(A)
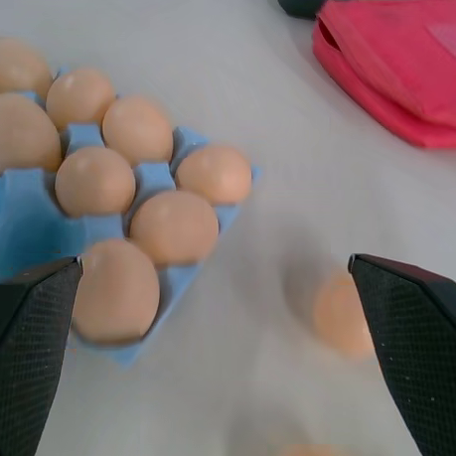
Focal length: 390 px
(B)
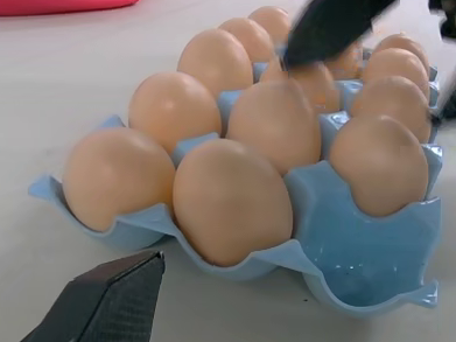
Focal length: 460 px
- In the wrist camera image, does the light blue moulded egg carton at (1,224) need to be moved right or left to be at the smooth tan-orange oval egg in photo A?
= right
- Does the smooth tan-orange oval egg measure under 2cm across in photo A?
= No.
